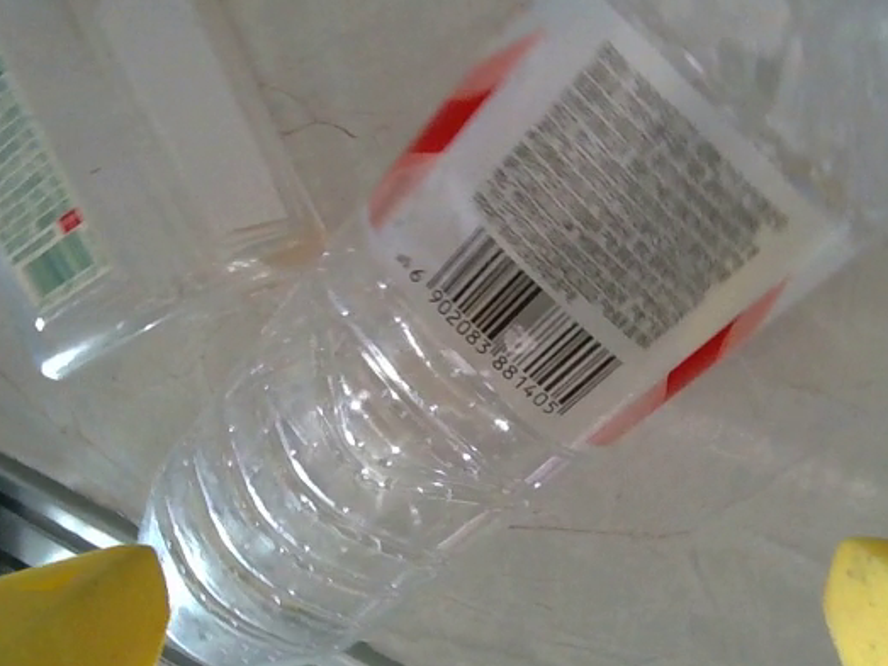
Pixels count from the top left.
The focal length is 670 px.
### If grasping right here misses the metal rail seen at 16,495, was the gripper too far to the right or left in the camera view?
right

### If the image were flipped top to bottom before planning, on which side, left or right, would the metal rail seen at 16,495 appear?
left

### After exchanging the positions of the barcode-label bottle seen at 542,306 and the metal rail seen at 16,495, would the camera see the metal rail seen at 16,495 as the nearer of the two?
yes

